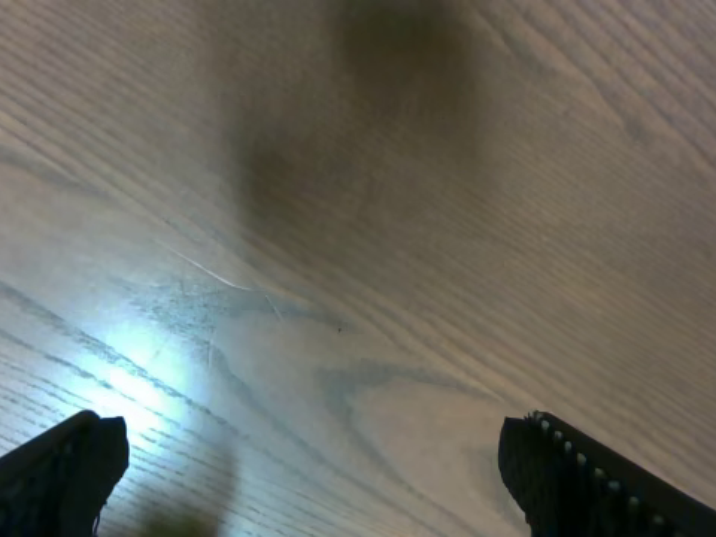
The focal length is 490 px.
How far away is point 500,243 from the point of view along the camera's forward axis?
11.59 inches

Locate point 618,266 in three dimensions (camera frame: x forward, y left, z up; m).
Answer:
(0.315, -0.161, 0.001)

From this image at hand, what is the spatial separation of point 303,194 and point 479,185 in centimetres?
10.3

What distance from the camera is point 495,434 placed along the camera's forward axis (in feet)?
0.989

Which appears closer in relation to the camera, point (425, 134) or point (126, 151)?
point (126, 151)

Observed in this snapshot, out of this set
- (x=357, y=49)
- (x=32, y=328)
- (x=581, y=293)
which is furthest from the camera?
(x=581, y=293)

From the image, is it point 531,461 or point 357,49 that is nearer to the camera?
point 531,461

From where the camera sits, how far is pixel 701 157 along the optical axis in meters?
0.325

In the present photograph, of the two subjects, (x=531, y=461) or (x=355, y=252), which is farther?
(x=355, y=252)

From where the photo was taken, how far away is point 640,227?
317 mm

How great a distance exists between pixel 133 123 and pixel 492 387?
0.251m

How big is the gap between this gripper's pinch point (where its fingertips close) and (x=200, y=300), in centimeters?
17.6

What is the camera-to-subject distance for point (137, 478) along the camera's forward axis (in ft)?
0.820

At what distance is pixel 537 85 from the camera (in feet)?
0.963

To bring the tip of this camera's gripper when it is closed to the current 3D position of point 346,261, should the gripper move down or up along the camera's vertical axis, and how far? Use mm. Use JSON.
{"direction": "up", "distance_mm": 38}

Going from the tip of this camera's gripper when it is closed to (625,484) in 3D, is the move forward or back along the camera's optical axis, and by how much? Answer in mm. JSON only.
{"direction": "back", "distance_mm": 24}

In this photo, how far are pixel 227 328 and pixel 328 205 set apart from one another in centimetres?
8.7

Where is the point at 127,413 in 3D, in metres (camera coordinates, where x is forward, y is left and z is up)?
(0.247, 0.123, -0.077)

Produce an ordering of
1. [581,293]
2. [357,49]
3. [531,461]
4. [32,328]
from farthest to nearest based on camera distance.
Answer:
1. [581,293]
2. [357,49]
3. [32,328]
4. [531,461]

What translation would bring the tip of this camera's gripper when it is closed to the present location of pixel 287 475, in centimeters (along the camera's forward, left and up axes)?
(17.6, 3.1, -8.3)

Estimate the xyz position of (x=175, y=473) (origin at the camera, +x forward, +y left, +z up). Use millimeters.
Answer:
(255, 100, -112)

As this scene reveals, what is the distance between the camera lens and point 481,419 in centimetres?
29.8

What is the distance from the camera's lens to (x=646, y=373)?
0.326 meters

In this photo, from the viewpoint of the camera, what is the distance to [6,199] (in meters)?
0.226

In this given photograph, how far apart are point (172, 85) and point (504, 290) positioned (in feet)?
0.717

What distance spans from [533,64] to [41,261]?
0.293 meters

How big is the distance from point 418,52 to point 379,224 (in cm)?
9.8
